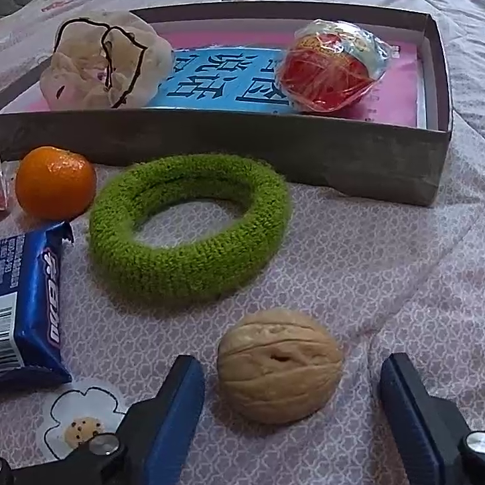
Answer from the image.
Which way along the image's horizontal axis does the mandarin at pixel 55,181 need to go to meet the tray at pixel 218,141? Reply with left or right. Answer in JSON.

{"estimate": "right"}

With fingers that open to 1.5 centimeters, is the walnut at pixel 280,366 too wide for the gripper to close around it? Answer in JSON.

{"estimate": true}

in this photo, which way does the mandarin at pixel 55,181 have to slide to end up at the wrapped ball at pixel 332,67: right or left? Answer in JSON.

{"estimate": "right"}

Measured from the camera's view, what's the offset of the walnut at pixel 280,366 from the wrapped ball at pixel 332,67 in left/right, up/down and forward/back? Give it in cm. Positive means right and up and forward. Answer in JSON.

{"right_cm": -2.2, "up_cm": -12.1, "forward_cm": -8.6}

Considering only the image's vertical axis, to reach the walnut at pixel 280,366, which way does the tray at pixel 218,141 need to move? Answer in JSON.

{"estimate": "down"}

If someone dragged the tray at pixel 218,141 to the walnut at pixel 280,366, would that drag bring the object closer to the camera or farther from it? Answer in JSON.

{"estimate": "closer"}

